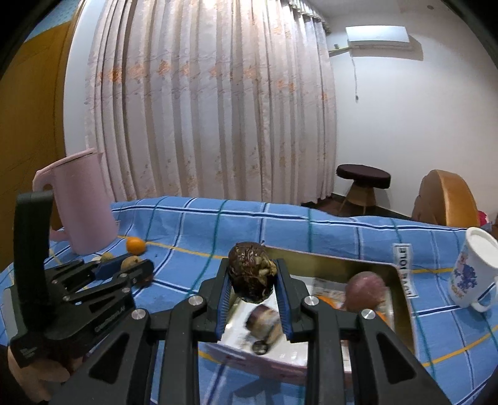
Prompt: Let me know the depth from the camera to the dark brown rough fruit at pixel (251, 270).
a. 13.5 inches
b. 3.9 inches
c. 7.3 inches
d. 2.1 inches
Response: b.

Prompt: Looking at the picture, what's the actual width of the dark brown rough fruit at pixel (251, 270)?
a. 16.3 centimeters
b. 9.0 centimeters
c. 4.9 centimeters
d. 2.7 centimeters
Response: d.

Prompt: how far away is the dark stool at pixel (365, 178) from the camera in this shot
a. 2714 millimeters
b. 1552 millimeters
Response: b.

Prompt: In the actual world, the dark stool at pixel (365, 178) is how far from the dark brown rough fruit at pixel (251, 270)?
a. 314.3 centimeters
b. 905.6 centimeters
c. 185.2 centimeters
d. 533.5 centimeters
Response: c.

